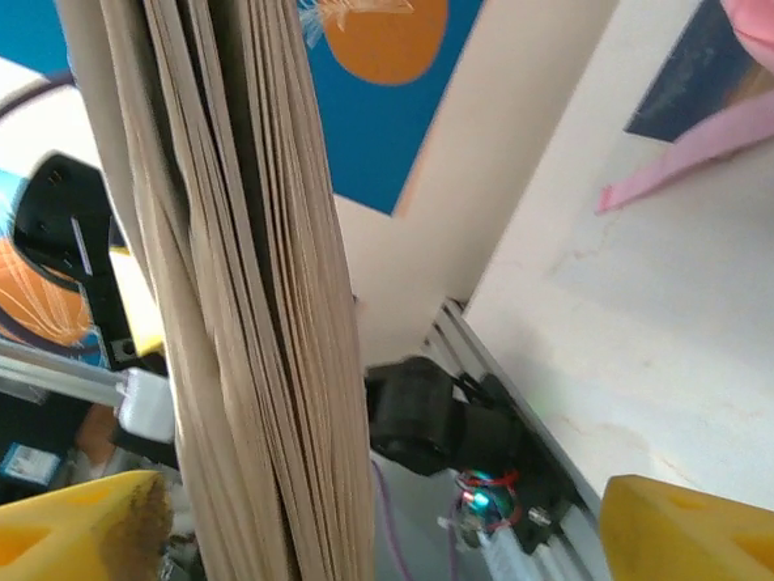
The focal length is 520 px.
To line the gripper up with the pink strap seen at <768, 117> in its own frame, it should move 24.5 cm right and 3.9 cm up.
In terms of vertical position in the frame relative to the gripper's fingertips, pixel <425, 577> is further down.
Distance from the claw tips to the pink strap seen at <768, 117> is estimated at 37.5 cm.
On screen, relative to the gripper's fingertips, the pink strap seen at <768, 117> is higher.
